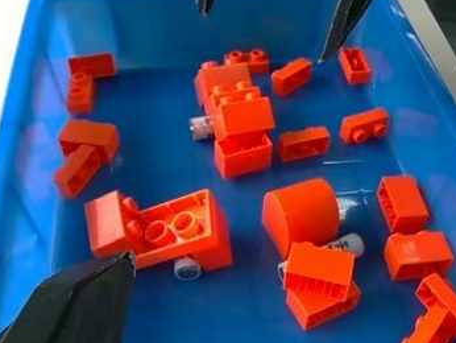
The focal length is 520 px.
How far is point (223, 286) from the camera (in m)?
0.26
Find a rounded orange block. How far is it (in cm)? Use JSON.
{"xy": [298, 214], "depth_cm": 25.8}
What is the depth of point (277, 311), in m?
0.26
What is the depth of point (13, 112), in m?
0.25
